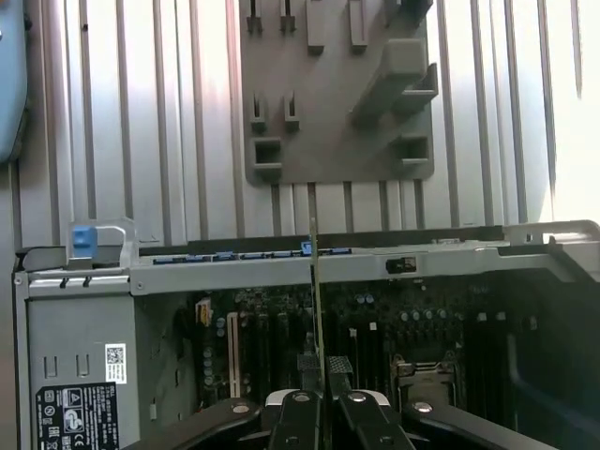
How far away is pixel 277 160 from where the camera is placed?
38.5 centimetres

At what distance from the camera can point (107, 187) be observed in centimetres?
39.8

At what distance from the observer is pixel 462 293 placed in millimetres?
394

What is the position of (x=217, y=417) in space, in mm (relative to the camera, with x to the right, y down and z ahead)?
(-22, 50, 100)

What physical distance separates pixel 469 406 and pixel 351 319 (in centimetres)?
15.8

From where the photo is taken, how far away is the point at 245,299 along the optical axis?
385 millimetres

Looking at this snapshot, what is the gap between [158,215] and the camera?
40.0cm

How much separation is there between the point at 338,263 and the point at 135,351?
142 mm

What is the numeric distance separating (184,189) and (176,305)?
0.13 m

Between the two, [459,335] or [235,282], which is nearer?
[235,282]

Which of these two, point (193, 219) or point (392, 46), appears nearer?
point (392, 46)

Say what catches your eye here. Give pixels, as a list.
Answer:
- ram (316, 282)

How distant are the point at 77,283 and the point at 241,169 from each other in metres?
0.21

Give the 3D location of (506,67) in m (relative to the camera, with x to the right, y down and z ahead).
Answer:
(0.239, -0.188, 0.421)

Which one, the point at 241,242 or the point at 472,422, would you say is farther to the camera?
the point at 241,242

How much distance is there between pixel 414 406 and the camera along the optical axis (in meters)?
0.11

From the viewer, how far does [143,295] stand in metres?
0.25

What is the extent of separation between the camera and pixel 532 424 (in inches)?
14.21
